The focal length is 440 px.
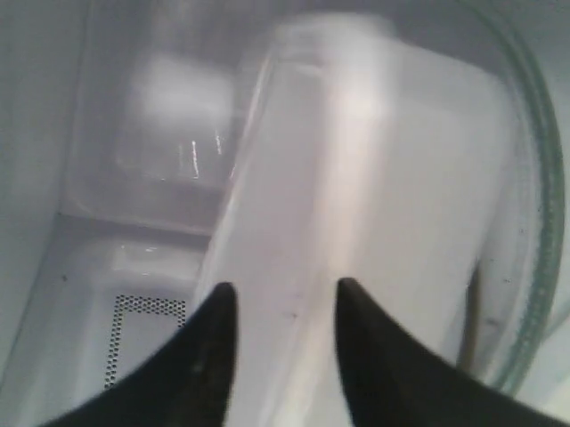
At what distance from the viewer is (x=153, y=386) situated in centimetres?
6.9

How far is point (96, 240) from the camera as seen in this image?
0.382 metres

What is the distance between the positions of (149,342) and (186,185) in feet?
0.451

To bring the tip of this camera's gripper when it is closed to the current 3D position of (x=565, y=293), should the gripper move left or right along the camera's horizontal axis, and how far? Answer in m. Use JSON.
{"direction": "right", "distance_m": 0.104}

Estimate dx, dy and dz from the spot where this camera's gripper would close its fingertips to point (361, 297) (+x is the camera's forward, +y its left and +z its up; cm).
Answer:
(-1.7, -1.9, 0.8)

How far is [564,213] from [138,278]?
31.1 cm

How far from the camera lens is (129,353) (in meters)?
0.312

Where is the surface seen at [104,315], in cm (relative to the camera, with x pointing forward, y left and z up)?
(33.2, 13.4, -9.1)

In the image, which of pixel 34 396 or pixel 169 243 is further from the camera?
pixel 169 243

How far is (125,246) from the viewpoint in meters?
0.384

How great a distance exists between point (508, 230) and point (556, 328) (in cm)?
4.0

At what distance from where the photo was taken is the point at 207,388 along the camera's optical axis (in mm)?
92

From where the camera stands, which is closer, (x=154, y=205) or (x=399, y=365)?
(x=399, y=365)

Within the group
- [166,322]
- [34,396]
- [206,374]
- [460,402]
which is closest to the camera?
[460,402]

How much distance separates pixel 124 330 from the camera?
1.069 feet

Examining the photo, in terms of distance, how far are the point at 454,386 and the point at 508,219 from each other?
0.133 metres

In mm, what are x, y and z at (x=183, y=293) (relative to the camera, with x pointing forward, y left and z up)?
(371, 85, -83)

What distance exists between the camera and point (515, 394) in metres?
0.172

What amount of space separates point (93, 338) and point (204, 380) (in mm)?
264

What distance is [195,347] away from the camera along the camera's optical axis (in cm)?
8.4

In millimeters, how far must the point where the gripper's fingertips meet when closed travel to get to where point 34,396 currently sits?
241

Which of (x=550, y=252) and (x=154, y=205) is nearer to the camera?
(x=550, y=252)

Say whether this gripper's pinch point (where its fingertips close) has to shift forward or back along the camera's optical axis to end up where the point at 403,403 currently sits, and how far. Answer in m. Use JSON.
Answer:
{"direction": "back", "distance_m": 0.055}

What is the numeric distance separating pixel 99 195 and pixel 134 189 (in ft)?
0.098

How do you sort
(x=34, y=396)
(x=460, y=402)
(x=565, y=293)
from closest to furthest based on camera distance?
1. (x=460, y=402)
2. (x=565, y=293)
3. (x=34, y=396)

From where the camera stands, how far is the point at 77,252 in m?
0.367

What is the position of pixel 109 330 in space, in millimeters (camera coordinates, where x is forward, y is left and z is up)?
(323, 127, -99)
